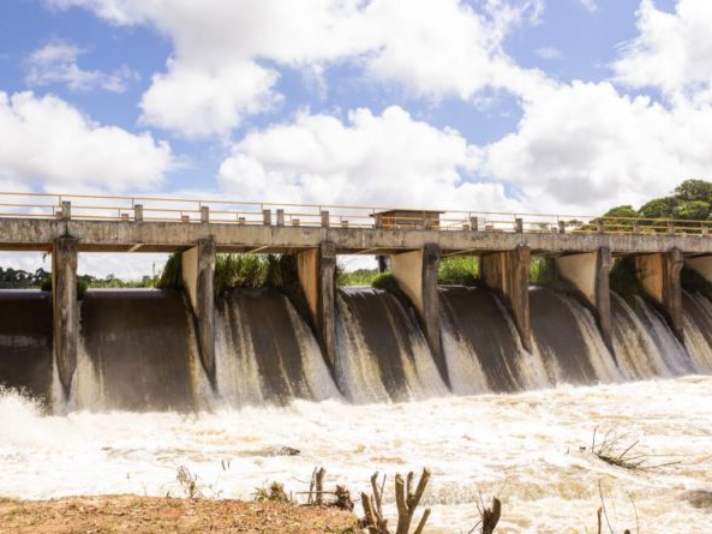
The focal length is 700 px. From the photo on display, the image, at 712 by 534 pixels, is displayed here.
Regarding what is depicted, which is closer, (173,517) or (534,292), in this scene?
(173,517)

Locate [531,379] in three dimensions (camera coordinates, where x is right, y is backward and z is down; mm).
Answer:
(6576, -26103, 4235)

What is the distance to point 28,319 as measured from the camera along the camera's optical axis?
866 inches

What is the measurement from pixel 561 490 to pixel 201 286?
1349cm

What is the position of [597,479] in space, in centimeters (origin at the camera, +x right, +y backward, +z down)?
(473, -1356, 417)

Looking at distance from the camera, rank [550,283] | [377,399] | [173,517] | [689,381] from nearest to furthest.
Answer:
[173,517] → [377,399] → [689,381] → [550,283]

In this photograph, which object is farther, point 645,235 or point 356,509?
point 645,235

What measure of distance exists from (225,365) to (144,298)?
14.2ft

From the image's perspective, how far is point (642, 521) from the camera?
1128cm

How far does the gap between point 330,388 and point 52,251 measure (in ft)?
31.1

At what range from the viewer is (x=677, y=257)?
32006 millimetres

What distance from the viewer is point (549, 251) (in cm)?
2959

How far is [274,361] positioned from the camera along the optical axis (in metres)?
23.0

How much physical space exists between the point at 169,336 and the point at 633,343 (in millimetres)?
19227

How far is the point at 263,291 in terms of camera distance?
86.6 ft

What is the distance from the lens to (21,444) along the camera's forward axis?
17.3 metres

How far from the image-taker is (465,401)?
23.4 m

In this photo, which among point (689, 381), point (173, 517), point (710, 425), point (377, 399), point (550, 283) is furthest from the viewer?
point (550, 283)

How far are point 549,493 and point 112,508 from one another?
751cm

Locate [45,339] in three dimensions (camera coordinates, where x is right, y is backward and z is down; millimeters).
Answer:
(-9182, -21421, 2133)

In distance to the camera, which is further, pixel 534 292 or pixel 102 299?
pixel 534 292

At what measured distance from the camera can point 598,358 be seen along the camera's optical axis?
28.2 meters

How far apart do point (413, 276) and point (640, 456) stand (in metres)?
13.2
